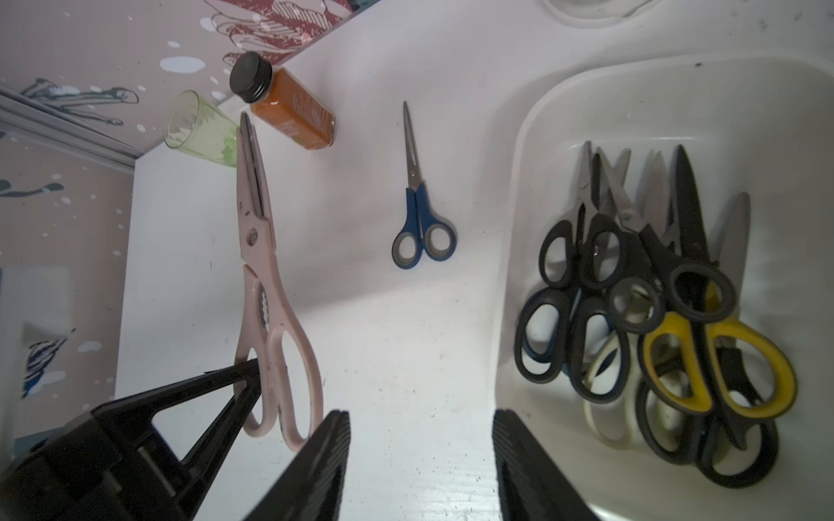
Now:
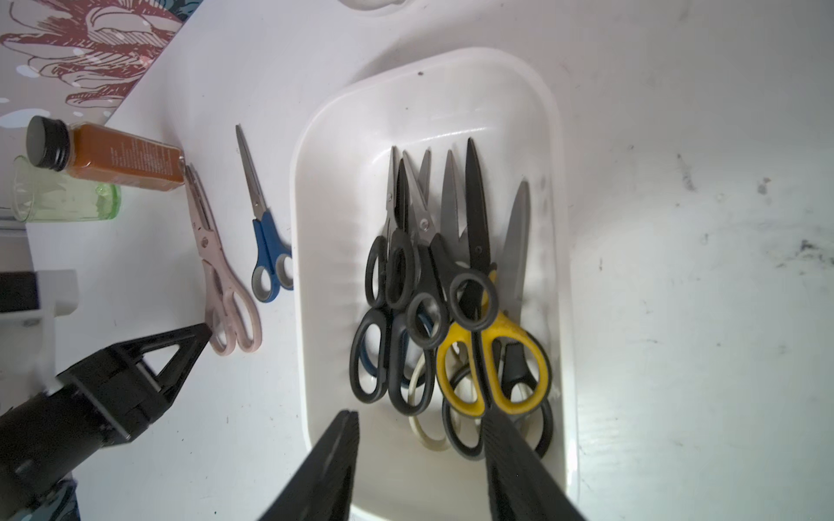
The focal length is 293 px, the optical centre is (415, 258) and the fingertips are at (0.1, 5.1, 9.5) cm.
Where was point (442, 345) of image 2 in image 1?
[653, 333]
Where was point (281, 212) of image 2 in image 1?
[438, 185]
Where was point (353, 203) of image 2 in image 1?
[531, 188]
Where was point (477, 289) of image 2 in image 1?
[698, 283]
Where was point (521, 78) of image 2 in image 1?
[825, 79]
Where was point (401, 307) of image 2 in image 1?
[602, 287]
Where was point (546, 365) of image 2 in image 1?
[790, 372]
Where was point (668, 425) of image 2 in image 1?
out of view
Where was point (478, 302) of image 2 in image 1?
[699, 296]
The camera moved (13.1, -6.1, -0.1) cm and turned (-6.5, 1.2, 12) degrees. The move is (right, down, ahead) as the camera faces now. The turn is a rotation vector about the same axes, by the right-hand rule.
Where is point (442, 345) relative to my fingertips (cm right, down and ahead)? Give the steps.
In image 1: (653, 333)
Lens distortion: small
Without the rotation = (653, 333) rotated by (6.5, -1.2, -12) degrees = (647, 249)
Disparity in x = 647 - 442 = 205 px
Pixels from centre = 647 - 415 = 232 px
Depth = (focal length · move right - pixels from centre · move ahead) / disparity = (293 · 13.1 - 232 · (-0.1)) / 205 = (3838.3 - (-23.2)) / 205 = 3861.5 / 205 = 18.8 cm
Right of the camera ≈ 1.7 cm
Down from the camera ≈ 5.2 cm
From the fingertips = (right, down, depth) - fingertips = (1.7, 5.2, 18.8) - (0.1, 5.1, 9.5) = (1.6, 0.1, 9.3) cm
Is that point where the fingertips would close? no
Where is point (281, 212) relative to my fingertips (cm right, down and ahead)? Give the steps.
In image 1: (438, 185)
Lens distortion: small
Without the rotation = (438, 185) rotated by (6.5, -1.2, -12) degrees = (413, 146)
Disparity in x = 413 - 281 = 132 px
Pixels from centre = 413 - 415 = -2 px
Depth = (focal length · move right - pixels from centre · move ahead) / disparity = (293 · 13.1 - (-2) · (-0.1)) / 132 = (3838.3 - 0.2) / 132 = 3838.1 / 132 = 29.1 cm
Right of the camera ≈ -13.4 cm
Down from the camera ≈ -4.3 cm
From the fingertips = (right, down, depth) - fingertips = (-13.4, -4.3, 29.1) - (0.1, 5.1, 9.5) = (-13.5, -9.4, 19.6) cm
Is that point where the fingertips would close? no
